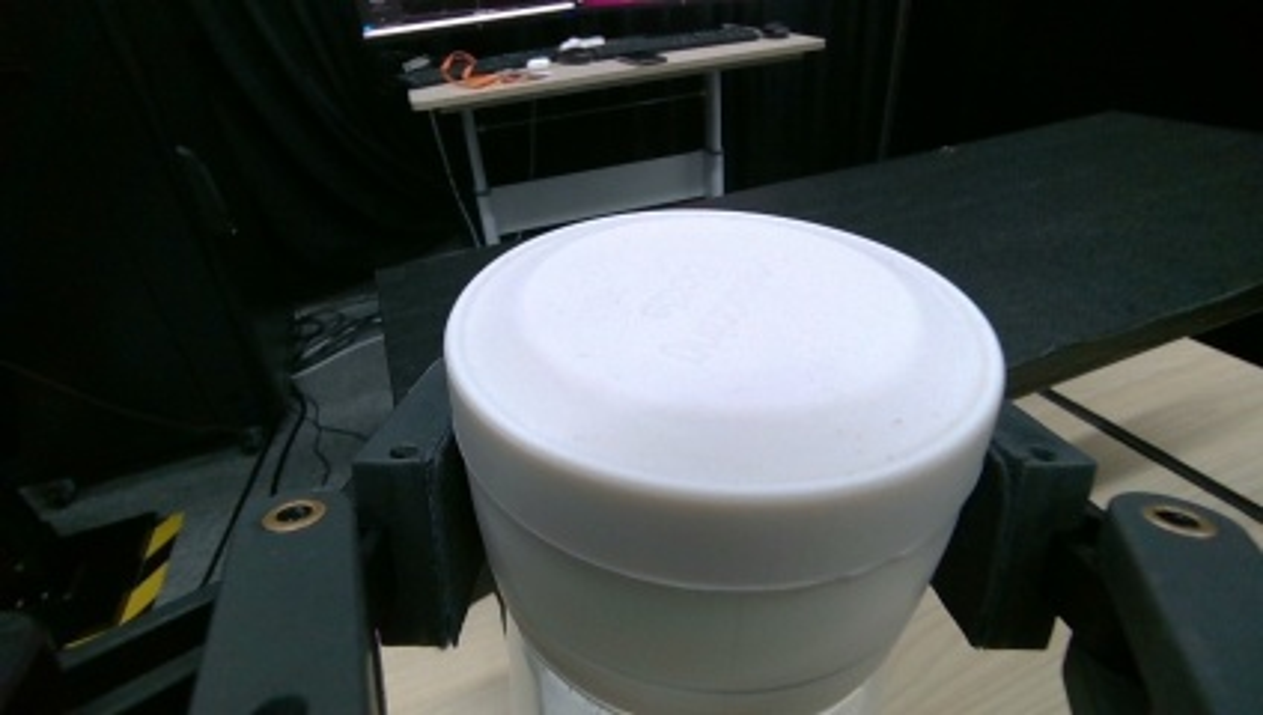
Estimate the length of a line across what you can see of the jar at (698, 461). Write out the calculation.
Real span ≈ 5.2 cm
Opposite edges: (466, 461), (981, 461)
Span in pixels = 981 − 466 = 515 px
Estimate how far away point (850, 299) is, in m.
0.08
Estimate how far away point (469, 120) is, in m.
1.59
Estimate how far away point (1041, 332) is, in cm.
19.3
